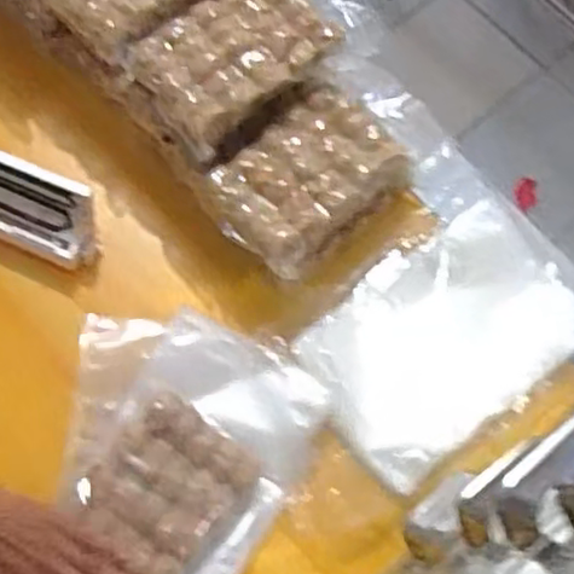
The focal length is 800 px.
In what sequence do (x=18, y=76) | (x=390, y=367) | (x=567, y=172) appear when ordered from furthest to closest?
(x=567, y=172), (x=18, y=76), (x=390, y=367)

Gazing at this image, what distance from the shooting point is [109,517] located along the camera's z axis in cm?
72.5

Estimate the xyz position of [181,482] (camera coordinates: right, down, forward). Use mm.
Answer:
(-97, 180, 729)

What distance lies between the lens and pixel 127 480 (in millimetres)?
730

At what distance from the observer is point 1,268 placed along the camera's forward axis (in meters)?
0.829

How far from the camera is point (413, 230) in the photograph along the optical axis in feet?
2.854

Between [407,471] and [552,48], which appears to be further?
[552,48]

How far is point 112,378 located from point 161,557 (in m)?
0.178

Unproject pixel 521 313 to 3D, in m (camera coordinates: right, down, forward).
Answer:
(0.242, 0.028, 0.854)

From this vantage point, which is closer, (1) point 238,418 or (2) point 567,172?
(1) point 238,418

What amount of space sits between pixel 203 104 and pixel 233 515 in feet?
1.258

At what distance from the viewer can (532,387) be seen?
0.830 m

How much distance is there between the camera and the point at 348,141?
2.649 feet

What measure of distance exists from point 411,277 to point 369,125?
163mm

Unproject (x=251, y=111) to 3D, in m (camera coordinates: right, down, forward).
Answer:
(-0.034, -0.169, 0.781)

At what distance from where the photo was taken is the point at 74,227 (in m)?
0.815

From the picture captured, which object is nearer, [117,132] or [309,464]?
[309,464]

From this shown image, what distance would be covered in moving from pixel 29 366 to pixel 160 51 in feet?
1.135

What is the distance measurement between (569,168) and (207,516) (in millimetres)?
1411

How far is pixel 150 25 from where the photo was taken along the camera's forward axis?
800mm

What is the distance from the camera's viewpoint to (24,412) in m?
0.819

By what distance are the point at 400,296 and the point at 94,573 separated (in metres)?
0.405

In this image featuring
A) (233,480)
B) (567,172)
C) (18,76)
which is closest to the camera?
(233,480)
